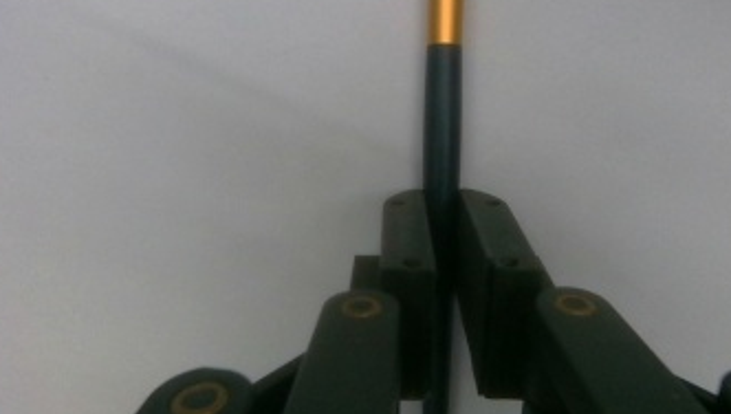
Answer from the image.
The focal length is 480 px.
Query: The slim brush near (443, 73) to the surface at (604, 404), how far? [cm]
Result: Approx. 6.5 centimeters.
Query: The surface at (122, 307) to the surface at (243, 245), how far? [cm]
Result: Approx. 3.6 centimeters.
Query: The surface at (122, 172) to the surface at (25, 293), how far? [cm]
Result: Approx. 4.2 centimeters.
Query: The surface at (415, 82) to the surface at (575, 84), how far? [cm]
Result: Approx. 3.6 centimeters.
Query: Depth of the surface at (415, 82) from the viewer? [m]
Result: Approx. 0.103 meters.
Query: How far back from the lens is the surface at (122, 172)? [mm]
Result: Approx. 119 millimeters.
